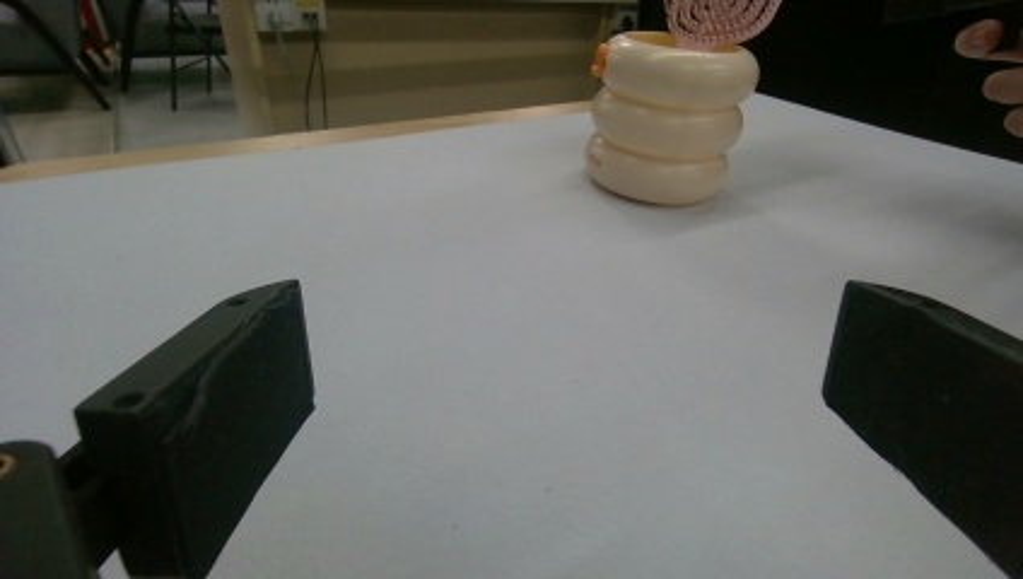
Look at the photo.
Q1. Is a gripper opening of 0.05 m too small to fit around the cream holder seen at (676,90)?
A1. Yes.

Q2. Imagine sliding the pink plastic vented hairbrush seen at (708,22) to where the cream holder seen at (676,90) is: how far left/right, up/down and forward/back does it go, by the camera's axes? [metres] Use signs: + is left and down and forward.
A2. 0.021, 0.044, -0.005

